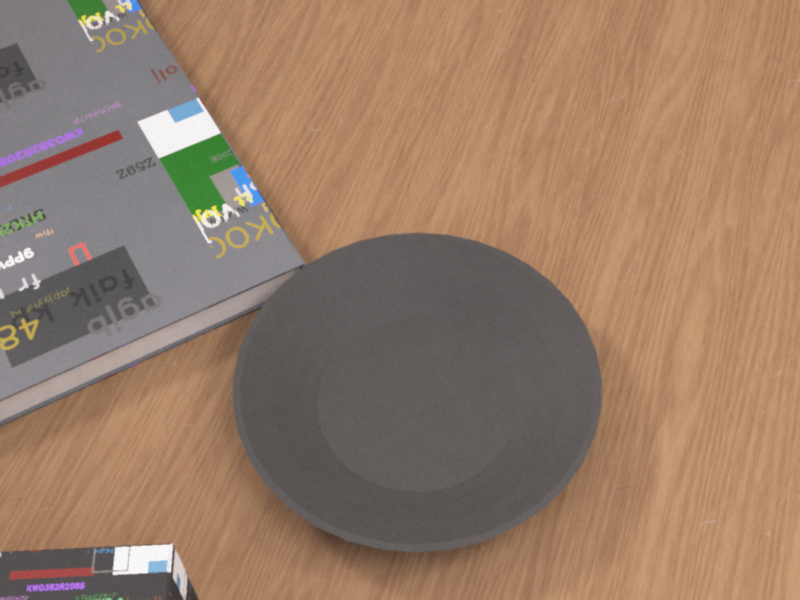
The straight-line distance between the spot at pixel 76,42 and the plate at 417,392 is 26 cm.
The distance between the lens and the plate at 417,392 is 48 cm.
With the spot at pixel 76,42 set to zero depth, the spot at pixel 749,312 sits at -8 cm.
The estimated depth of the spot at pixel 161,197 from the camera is 52 cm.
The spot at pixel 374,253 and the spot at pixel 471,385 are 7 cm apart.
